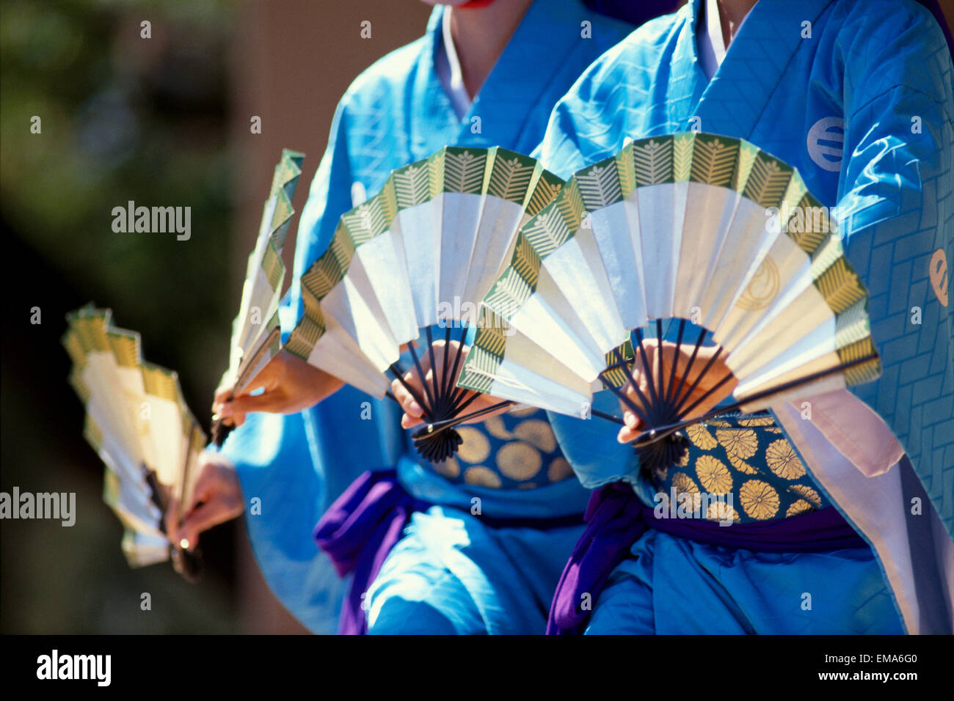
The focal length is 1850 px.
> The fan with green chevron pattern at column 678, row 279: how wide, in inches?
16.5 inches.
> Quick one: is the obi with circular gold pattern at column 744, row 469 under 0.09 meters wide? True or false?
False.
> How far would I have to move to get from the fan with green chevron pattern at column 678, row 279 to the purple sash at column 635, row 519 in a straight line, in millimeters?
430 millimeters.
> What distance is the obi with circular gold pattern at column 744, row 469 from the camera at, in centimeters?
229.5 centimeters.
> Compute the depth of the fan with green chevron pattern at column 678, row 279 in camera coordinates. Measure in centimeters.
211.4 centimeters.
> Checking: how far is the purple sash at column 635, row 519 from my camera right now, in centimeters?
241.9 centimeters.
